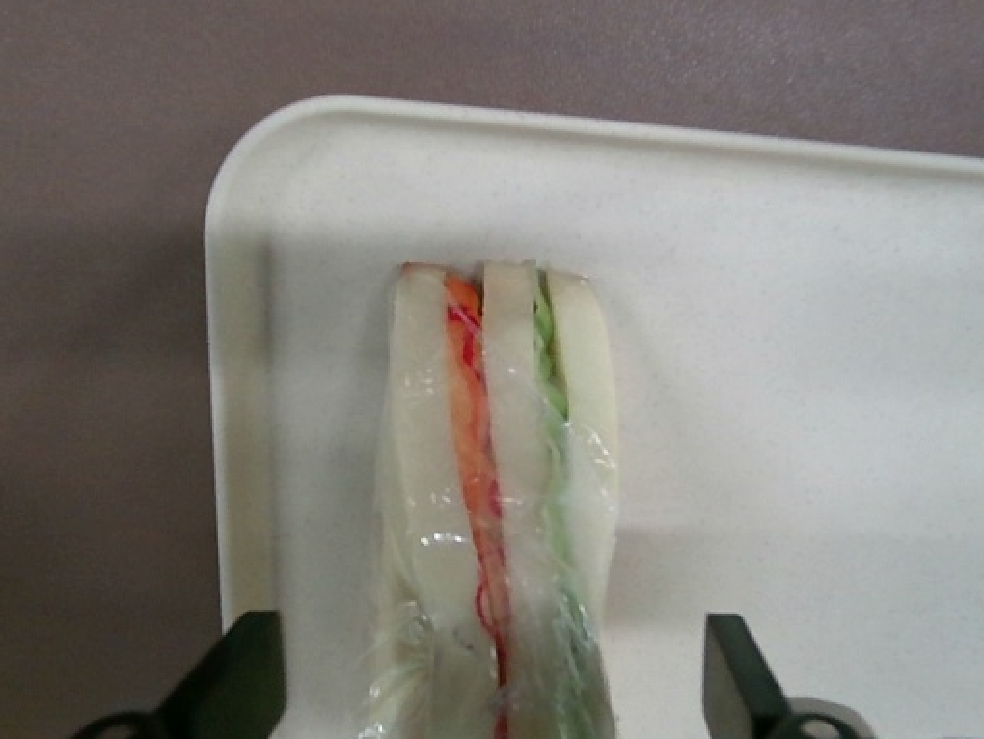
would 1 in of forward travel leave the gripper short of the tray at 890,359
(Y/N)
Y
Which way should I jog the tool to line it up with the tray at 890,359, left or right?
right
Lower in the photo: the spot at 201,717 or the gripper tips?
the spot at 201,717
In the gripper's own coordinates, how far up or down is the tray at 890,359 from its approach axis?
up: 2.1 in
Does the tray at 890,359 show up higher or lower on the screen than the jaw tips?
higher
